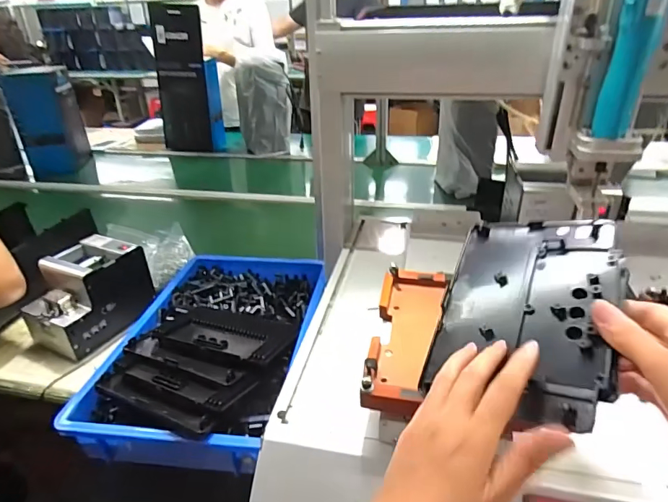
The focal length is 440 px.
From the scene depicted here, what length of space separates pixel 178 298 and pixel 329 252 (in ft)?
0.93

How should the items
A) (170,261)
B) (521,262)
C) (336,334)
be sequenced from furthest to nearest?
(170,261)
(336,334)
(521,262)

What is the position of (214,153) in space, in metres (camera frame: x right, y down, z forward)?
(-0.517, -0.420, 1.909)

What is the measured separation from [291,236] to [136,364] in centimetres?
150.3

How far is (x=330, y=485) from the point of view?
454 mm

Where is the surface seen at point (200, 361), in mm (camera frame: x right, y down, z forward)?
(-179, 148, 591)

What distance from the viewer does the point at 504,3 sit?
567mm

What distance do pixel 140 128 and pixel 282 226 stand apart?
80.1 cm

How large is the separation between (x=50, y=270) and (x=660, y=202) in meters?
2.27

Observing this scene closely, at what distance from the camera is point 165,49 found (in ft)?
5.54

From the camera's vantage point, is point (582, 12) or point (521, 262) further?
point (582, 12)

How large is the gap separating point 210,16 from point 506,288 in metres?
1.99

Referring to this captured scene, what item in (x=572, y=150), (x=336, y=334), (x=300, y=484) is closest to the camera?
(x=300, y=484)

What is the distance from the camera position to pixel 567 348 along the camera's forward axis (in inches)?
13.12

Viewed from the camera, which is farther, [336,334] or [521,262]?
[336,334]

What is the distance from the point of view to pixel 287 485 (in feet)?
1.43

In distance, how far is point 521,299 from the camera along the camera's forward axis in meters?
0.38

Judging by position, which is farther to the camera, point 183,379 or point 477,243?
point 183,379

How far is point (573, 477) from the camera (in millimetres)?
381

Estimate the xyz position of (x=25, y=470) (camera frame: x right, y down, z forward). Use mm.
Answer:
(-608, 433, 870)

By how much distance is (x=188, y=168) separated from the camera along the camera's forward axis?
1936 mm

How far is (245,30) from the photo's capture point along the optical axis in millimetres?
1963

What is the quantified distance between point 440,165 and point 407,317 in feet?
3.32
